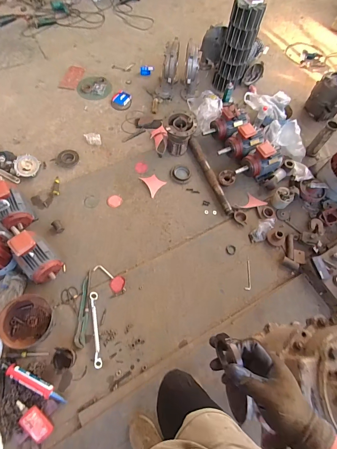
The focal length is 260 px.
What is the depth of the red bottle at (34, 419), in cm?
115.7
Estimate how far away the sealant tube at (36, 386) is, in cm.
121.6
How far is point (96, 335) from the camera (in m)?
1.34
